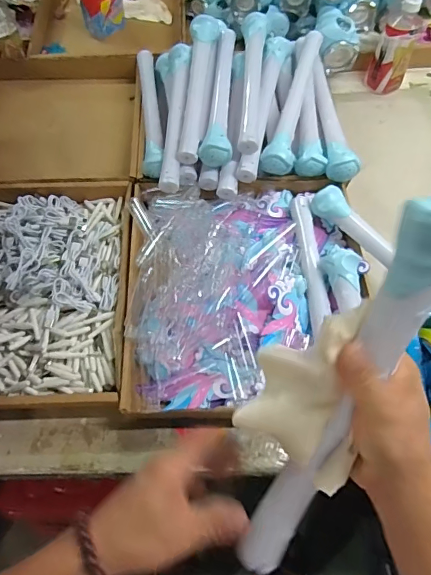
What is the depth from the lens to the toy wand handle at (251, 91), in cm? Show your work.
Opposite edges: (255, 11), (250, 153)
True size parallel to the image plane ≈ 25.1 cm
Size in pixels = √((255 - 250)² + (153 - 11)²) = 142 px
Focal length ≈ 430 px
Depth = focal length · true size / size in pixels = 430 · 25.1 / 142 = 76.0 cm
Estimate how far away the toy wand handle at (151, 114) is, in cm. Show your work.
Opposite edges: (147, 50), (153, 178)
True size parallel to the image plane ≈ 24.5 cm
Size in pixels = √((153 - 147)² + (178 - 50)²) = 128 px
Depth = focal length · true size / size in pixels = 430 · 24.5 / 128 = 82.3 cm
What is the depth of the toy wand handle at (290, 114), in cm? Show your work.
Opposite edges: (307, 34), (274, 175)
True size parallel to the image plane ≈ 25.9 cm
Size in pixels = √((307 - 274)² + (175 - 34)²) = 145 px
Depth = focal length · true size / size in pixels = 430 · 25.9 / 145 = 76.8 cm
